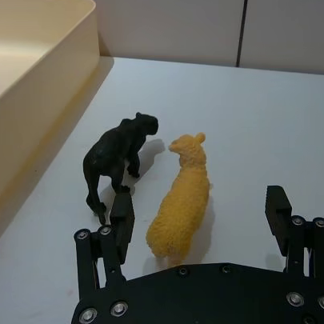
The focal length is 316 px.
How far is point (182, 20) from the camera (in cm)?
42.0
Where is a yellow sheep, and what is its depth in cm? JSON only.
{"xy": [181, 212], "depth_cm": 19.4}
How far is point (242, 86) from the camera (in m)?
0.41
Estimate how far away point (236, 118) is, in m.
0.36
